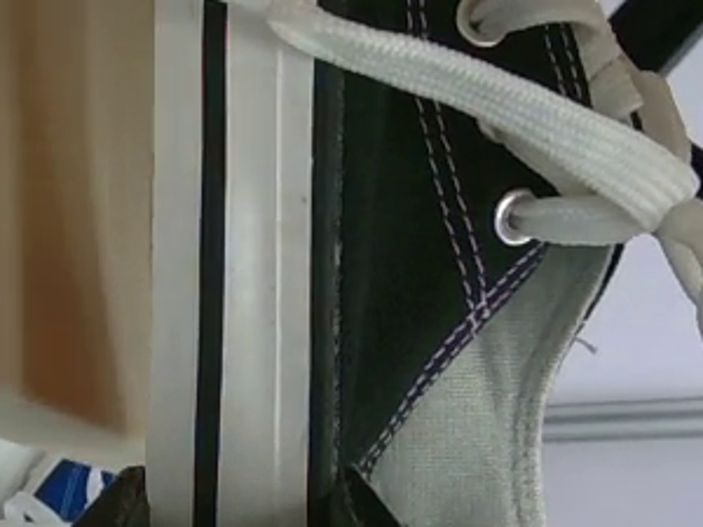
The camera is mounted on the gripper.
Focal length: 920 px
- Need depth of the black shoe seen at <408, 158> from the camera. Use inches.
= 5.8
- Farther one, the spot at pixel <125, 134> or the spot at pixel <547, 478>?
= spot at pixel <547, 478>
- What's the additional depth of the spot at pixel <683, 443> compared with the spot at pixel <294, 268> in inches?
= 29.8
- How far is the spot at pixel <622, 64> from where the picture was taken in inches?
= 6.3
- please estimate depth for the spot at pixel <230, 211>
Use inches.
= 4.9
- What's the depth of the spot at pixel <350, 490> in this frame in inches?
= 4.8
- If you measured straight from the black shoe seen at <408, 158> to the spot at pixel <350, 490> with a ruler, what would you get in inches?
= 2.1
